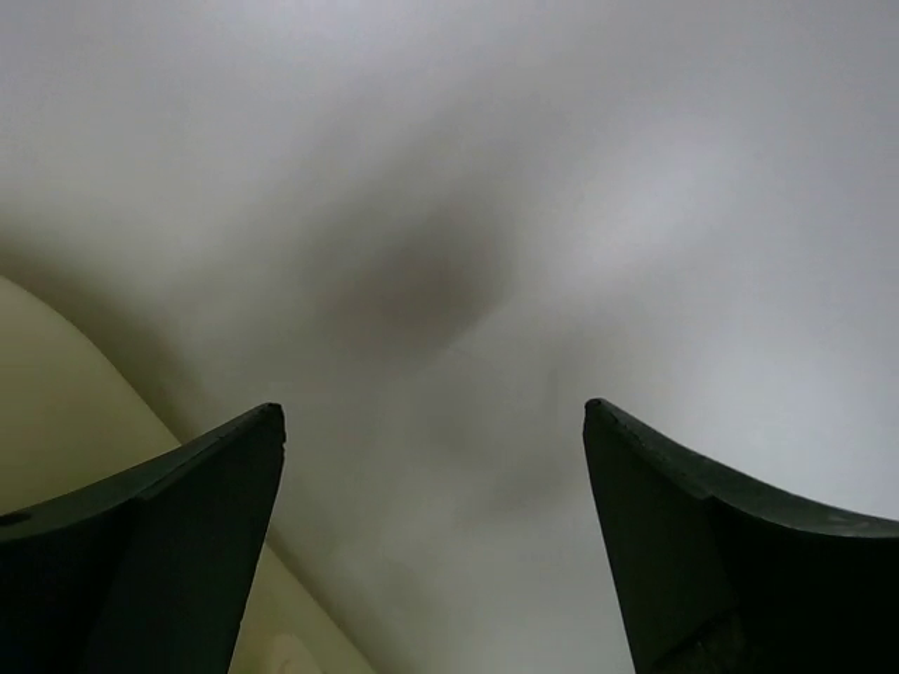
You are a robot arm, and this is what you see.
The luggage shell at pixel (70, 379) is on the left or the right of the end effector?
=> Left.
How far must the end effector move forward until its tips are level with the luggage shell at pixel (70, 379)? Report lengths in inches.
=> About 0.5 in.
